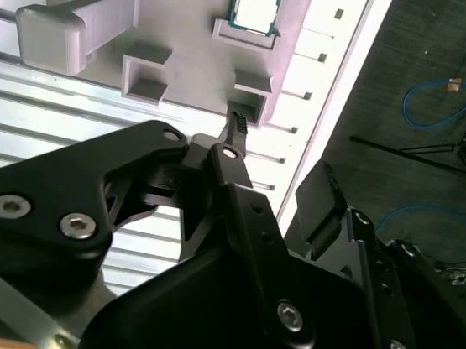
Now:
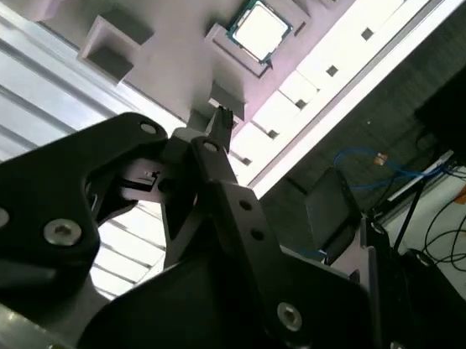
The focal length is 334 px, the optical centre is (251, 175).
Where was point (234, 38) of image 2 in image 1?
[236, 24]
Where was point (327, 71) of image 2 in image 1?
[335, 16]
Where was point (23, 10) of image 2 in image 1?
[65, 69]
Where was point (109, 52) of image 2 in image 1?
[144, 81]
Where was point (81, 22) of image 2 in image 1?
[115, 66]
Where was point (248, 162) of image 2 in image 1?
[296, 130]
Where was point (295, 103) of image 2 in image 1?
[317, 59]
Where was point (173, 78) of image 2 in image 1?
[201, 81]
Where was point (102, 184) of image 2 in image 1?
on the gripper
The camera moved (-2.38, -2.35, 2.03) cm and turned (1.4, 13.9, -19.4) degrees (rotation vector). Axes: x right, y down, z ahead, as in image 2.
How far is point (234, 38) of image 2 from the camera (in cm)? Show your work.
Match in image 1: (236, 24)
Lens distortion: small
With the camera's turn undone = (236, 24) rotated by (-1.4, -13.9, 19.4) degrees = (206, 20)
Shift in x = 206 − 234 = -28 px
Pixels from centre = 206 − 251 = -45 px
Depth = (focal length × move right − pixels from centre × move ahead) ÷ shift = (334 × (-2.38) − (-45) × 2.03) ÷ (-28) = (-794.92 − (-91.35)) ÷ (-28) = -703.57 ÷ (-28) = 25.1 cm
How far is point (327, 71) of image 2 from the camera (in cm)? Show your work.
Match in image 1: (335, 16)
Lens distortion: small
With the camera's turn undone = (335, 16) rotated by (-1.4, -13.9, 19.4) degrees = (297, 54)
Shift in x = 297 − 327 = -30 px
Pixels from centre = 297 − 251 = 46 px
Depth = (focal length × move right − pixels from centre × move ahead) ÷ shift = (334 × (-2.38) − 46 × 2.03) ÷ (-30) = (-794.92 − 93.38) ÷ (-30) = -888.3 ÷ (-30) = 29.6 cm
